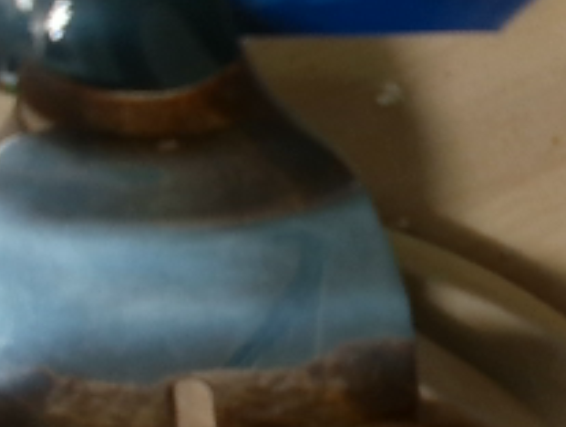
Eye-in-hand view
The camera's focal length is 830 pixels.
From the surface at 444,283 to the surface at 354,56 it is 2.9 cm.
Measured from the camera, the surface at 425,143 is 10.5 cm away.
The estimated depth of the surface at 373,138 from the camera is 10.5 cm.
Of the surface at 354,56 and the surface at 6,318, the one nearer the lens is the surface at 6,318.
The surface at 427,203 appears at a camera distance of 10.8 cm.
The surface at 444,283 sits 9.5 cm from the camera.
The z-distance from the camera to the surface at 534,343 is 9.7 cm.
Measured in 3D, the distance from the surface at 427,203 to the surface at 6,318 is 5.6 cm.
